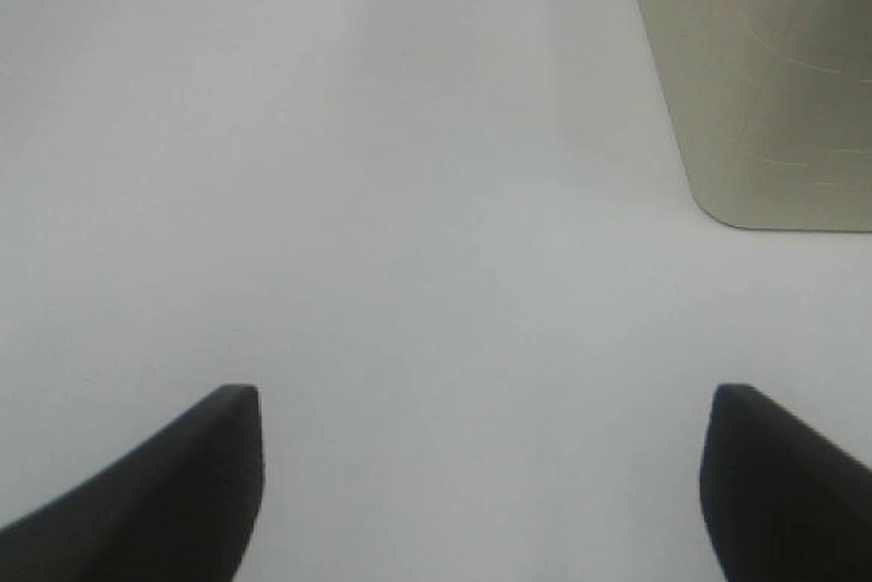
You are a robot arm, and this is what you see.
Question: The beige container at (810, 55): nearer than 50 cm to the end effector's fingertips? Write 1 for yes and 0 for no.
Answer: 1

